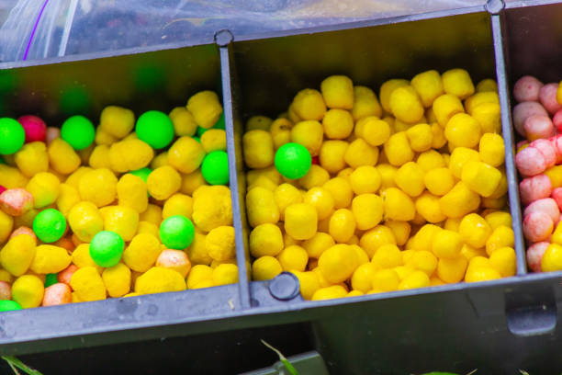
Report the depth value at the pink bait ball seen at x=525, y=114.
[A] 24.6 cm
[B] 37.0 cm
[A]
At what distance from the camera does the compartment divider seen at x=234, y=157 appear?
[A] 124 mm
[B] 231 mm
[B]
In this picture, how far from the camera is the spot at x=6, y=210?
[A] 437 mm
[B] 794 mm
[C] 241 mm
[C]
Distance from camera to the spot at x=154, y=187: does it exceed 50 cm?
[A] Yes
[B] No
[B]
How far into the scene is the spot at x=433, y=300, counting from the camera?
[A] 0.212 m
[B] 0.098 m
[A]
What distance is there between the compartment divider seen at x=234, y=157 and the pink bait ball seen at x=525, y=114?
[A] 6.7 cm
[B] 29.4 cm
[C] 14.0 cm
[A]
